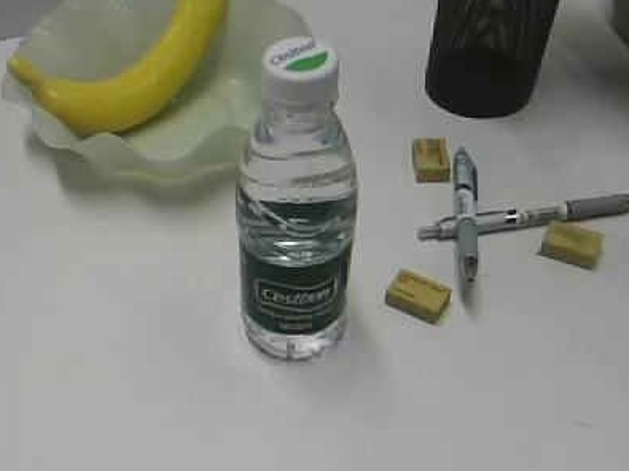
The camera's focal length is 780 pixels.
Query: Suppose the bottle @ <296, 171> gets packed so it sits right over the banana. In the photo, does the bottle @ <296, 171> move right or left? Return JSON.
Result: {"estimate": "left"}
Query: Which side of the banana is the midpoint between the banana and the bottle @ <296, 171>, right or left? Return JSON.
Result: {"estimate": "right"}
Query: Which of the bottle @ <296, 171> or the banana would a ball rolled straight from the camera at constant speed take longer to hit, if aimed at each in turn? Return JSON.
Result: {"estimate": "the banana"}
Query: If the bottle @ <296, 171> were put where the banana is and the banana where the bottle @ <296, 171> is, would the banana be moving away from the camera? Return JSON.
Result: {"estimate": "no"}
